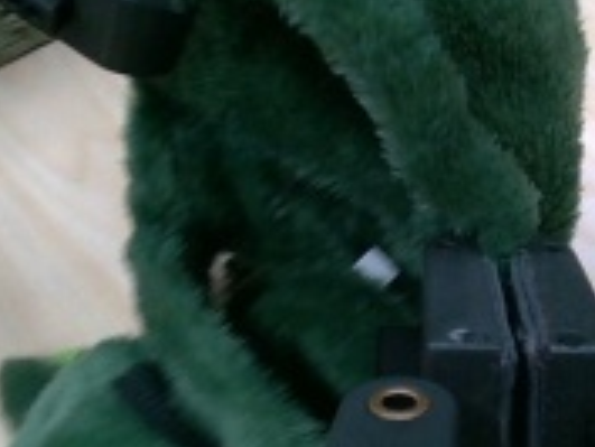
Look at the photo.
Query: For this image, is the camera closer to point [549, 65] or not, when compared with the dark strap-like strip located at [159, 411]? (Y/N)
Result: Y.
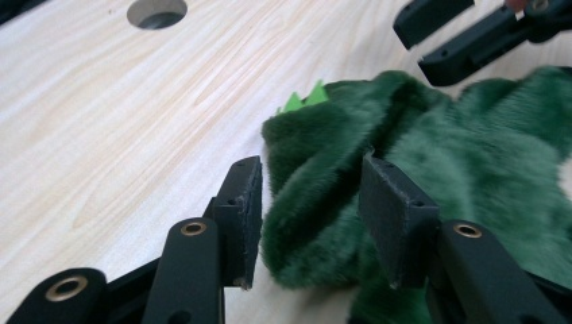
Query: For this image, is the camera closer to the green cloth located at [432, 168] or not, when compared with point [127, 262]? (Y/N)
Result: Y.
